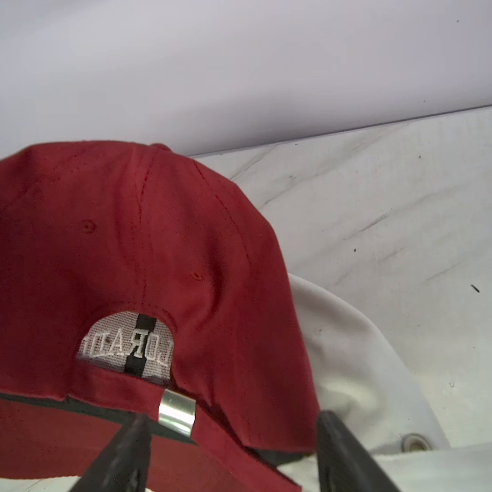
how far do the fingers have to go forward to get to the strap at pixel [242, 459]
2.2 cm
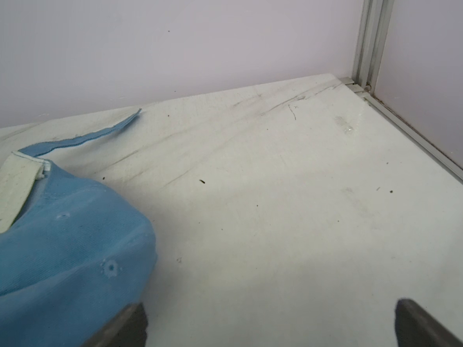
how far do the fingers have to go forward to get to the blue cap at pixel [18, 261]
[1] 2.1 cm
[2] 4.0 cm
2
